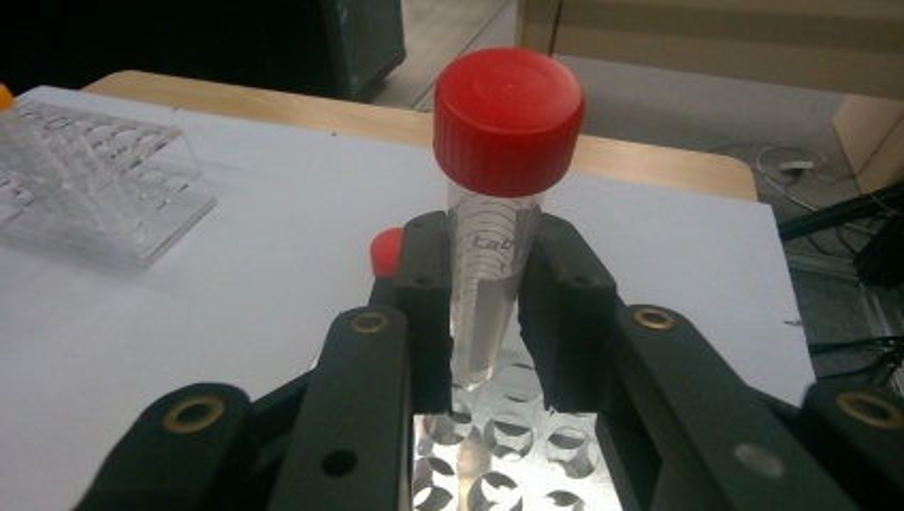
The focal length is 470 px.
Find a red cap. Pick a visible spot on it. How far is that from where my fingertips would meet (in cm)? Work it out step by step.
Where the fingertips would meet: at (488, 282), depth ≈ 11.2 cm
Red cap: at (510, 94), depth ≈ 5.6 cm
Ahead = object depth − fingertip depth = 5.6 − 11.2 = -5.6 cm
Right of the fingertips ≈ -0.2 cm
Down from the fingertips ≈ -2.6 cm
Straight-line distance = √(ahead² + right² + down²) = √((-5.6)² + (-0.2)² + (-2.6)²) = 6.2 cm
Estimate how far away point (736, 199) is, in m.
0.38
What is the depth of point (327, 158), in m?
0.44
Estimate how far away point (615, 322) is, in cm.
7.4
